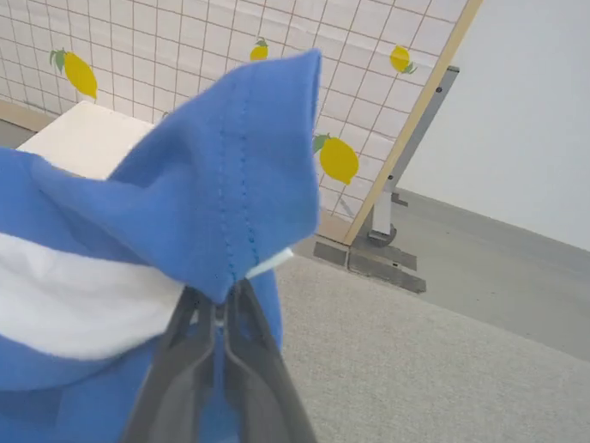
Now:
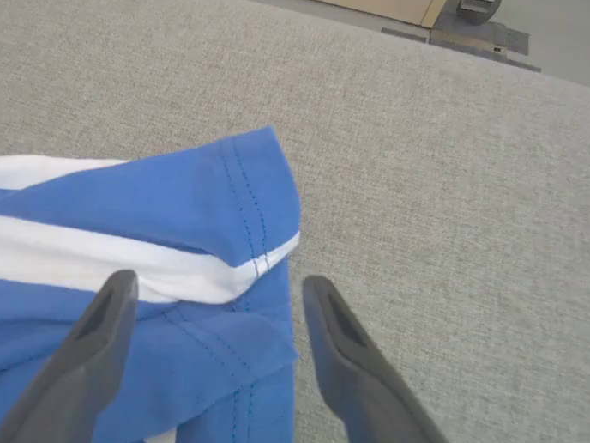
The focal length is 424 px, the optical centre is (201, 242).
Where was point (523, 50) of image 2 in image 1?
[413, 267]
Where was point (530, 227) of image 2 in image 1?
[387, 364]
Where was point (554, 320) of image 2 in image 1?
[398, 408]
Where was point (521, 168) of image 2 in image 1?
[383, 337]
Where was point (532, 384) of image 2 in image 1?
[388, 435]
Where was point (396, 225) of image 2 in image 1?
[325, 357]
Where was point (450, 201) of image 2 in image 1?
[350, 349]
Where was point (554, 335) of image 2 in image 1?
[398, 414]
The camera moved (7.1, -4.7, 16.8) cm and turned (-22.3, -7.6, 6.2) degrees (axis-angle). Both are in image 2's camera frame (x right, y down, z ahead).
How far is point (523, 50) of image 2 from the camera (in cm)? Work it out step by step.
Same point in image 1: (413, 267)
Lens distortion: too large to triangulate
Estimated depth ≈ 66.5 cm
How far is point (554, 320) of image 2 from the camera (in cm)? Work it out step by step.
Same point in image 1: (398, 408)
Lens distortion: too large to triangulate
Estimated depth ≈ 14.8 cm
